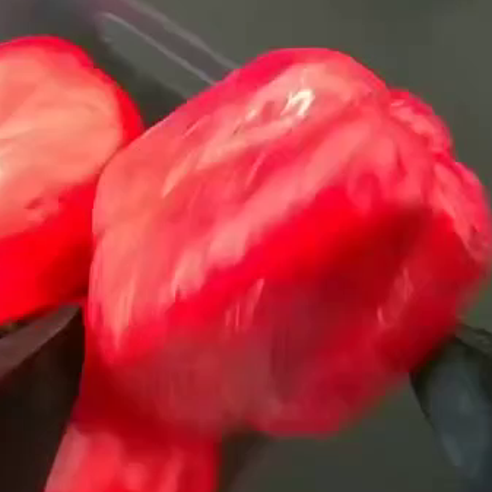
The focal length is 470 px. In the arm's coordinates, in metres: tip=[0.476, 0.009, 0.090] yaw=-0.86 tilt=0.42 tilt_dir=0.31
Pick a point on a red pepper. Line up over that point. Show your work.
Red pepper: at (279, 246)
Spot straight below the gripper: (246, 325)
Error right in the picture ~ -0.005 m, ignoring height (the point only appears right of the landing spot because of the viewpoint)
Error up in the picture ~ 0.017 m
Picture right, in the arm's axes = (cos(yaw), sin(yaw)) = (cos(-0.86), sin(-0.86)) = (0.652, -0.758)
Picture up, in the arm's axes = (-sin(yaw), cos(yaw)) = (0.758, 0.652)
Move = error right * picture right + error up * picture up = -0.005 * (0.652, -0.758) + 0.017 * (0.758, 0.652) = (0.010, 0.015) m
New position = tip + move = (0.476, 0.009) + (0.010, 0.015) = (0.486, 0.024) m
Distance to move = sqrt(0.010**2 + 0.015**2) = 0.018 m
Lined up to begin with (within 0.02 m)? 0.018 < 0.02, so yes
